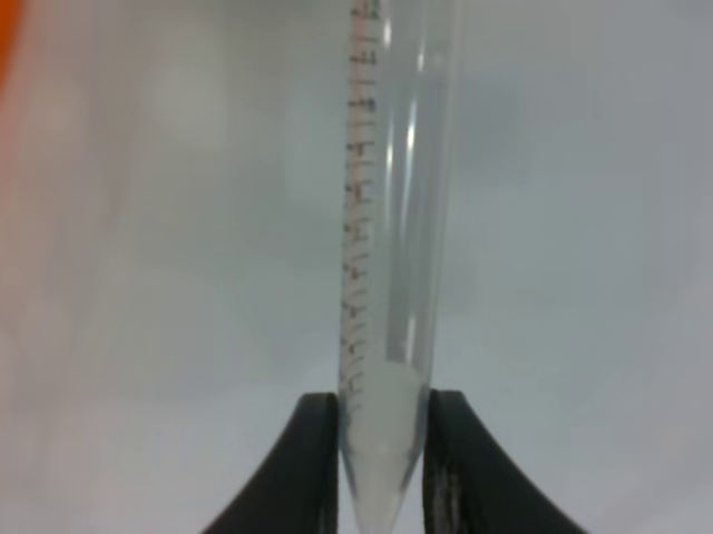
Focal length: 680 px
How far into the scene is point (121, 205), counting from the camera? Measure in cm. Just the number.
19.6
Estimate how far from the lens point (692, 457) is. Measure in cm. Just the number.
20.1
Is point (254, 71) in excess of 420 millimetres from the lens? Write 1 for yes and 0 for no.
0
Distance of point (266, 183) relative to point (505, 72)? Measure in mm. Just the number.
76
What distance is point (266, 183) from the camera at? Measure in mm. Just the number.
197
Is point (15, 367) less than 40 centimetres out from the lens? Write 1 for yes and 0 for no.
1
